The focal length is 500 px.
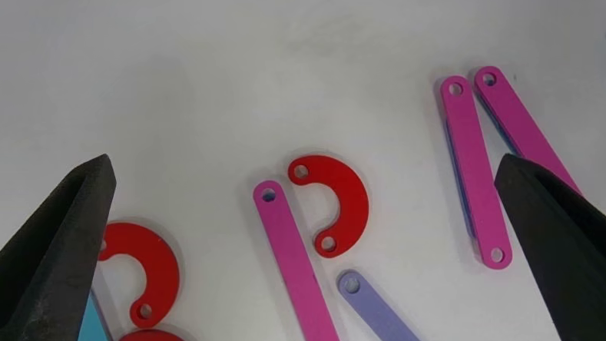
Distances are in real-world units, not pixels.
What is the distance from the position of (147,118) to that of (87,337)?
145 millimetres

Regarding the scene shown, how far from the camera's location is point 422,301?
327mm

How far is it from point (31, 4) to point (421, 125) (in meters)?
0.282

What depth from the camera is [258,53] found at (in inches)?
13.52

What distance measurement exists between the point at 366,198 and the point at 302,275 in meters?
0.066

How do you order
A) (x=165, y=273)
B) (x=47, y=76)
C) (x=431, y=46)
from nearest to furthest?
(x=165, y=273) → (x=47, y=76) → (x=431, y=46)

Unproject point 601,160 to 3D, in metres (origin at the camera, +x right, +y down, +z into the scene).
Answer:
(0.205, -0.007, 0.354)

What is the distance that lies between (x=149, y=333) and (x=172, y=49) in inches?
7.43

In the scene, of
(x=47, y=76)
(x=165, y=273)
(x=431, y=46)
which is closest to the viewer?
(x=165, y=273)

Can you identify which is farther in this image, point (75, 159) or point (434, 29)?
point (434, 29)

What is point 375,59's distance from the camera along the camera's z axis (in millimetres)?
351

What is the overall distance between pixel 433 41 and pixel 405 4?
0.109 feet

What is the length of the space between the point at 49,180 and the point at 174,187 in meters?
0.082

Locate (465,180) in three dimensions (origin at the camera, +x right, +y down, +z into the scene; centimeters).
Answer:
(10.6, 0.7, 33.3)

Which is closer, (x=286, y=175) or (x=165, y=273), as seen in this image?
(x=165, y=273)

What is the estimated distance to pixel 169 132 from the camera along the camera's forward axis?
1.076 feet

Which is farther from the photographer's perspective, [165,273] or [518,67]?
[518,67]

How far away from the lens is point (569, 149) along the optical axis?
354 mm

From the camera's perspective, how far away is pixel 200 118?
1.088 feet

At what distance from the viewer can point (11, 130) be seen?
0.318m

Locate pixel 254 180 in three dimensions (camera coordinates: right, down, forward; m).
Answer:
(-0.033, 0.007, 0.329)

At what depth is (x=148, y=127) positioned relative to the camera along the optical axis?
1.074 ft

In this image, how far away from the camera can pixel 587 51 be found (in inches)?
14.44
